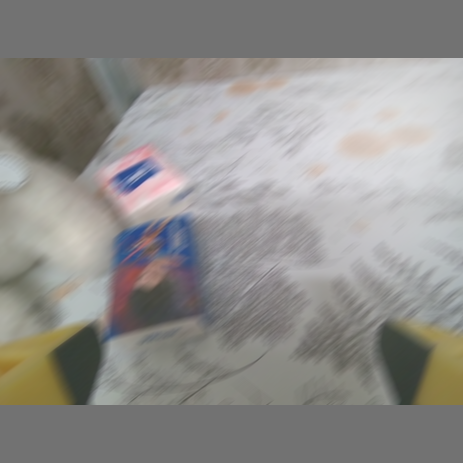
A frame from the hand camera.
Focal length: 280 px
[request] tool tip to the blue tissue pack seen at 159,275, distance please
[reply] Distance from the claw tips to the blue tissue pack seen at 159,275 is estimated at 3.2 in.
